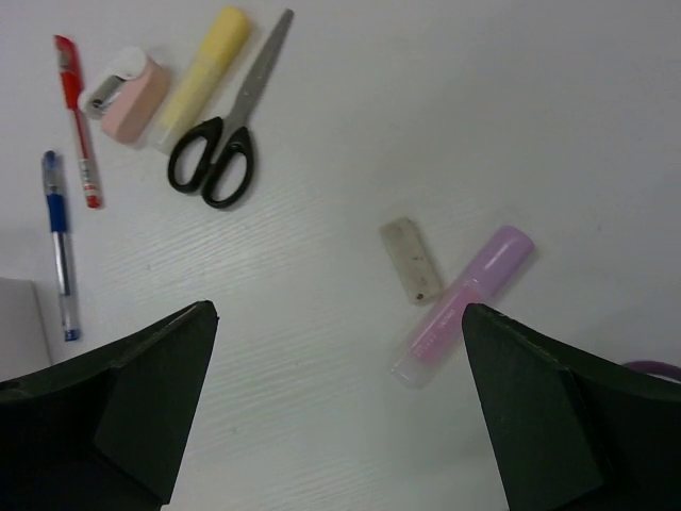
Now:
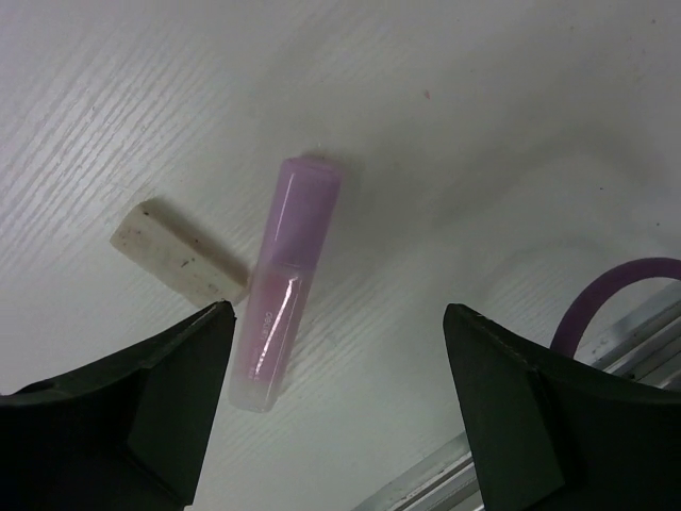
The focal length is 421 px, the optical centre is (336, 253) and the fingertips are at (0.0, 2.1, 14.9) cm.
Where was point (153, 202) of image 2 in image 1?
[412, 221]
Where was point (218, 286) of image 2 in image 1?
[427, 281]
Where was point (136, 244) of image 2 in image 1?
[393, 234]
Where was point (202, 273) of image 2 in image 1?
[421, 268]
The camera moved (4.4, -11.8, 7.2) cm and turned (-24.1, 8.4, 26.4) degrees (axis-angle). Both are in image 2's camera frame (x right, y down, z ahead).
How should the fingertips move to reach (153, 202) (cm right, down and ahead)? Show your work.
Same point in image 1: (412, 221)
Lens distortion: small
Without the rotation = (412, 221) rotated by (24.1, -8.4, -26.4) degrees = (288, 12)
Parallax in y = 12 - 202 = -190 px
Pixels from centre = 12 - 253 = -241 px
Depth = (focal length * move down - pixels from centre * move ahead) / parallax = (421 * (-11.8) - (-241) * 7.2) / (-190) = (-4967.8 - (-1735.2)) / (-190) = -3232.6 / (-190) = 17.0 cm
Right of the camera = (x - centre x) * depth / focal length = (153 - 336) * 17.0 / 421 = -7.4 cm
Down from the camera = (y - centre y) * depth / focal length = (202 - 253) * 17.0 / 421 = -2.1 cm
Offset = (right, down, depth) - fingertips = (-7.4, -2.1, 17.0) - (0.0, 2.1, 14.9) = (-7.4, -4.2, 2.1) cm
If I closed now, would that point be between the fingertips? no
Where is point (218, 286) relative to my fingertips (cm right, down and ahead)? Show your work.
Same point in image 1: (427, 281)
Lens distortion: small
Without the rotation = (427, 281) rotated by (24.1, -8.4, -26.4) degrees = (331, 72)
Parallax in y = 72 - 286 = -214 px
Pixels from centre = 72 - 253 = -181 px
Depth = (focal length * move down - pixels from centre * move ahead) / parallax = (421 * (-11.8) - (-181) * 7.2) / (-214) = (-4967.8 - (-1303.2)) / (-214) = -3664.6 / (-214) = 17.1 cm
Right of the camera = (x - centre x) * depth / focal length = (218 - 336) * 17.1 / 421 = -4.8 cm
Down from the camera = (y - centre y) * depth / focal length = (286 - 253) * 17.1 / 421 = 1.3 cm
Offset = (right, down, depth) - fingertips = (-4.8, 1.3, 17.1) - (0.0, 2.1, 14.9) = (-4.8, -0.8, 2.2) cm
If I closed now, would that point be between the fingertips? no
